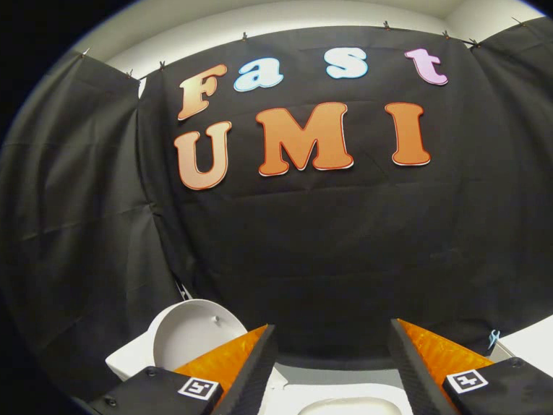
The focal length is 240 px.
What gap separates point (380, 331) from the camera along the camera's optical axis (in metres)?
0.905

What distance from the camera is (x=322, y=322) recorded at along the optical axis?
39.48 inches

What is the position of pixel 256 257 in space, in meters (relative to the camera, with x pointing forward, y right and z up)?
(1.082, -0.100, -0.264)

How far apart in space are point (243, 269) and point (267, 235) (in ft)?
0.801

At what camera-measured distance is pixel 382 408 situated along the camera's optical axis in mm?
344

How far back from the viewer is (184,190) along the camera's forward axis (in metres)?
1.174

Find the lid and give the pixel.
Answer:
(190, 333)

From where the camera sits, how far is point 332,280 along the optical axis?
0.971 m

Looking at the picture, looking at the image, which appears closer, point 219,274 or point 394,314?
point 394,314

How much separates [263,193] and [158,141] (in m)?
0.752

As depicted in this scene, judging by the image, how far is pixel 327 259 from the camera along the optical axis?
97.1cm

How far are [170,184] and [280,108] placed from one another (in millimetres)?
717

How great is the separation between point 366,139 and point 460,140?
46.1 centimetres

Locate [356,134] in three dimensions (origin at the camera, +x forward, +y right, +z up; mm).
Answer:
(938, 326, 372)

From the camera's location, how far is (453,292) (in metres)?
0.786

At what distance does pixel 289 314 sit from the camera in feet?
3.464

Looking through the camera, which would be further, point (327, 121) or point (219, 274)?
point (219, 274)
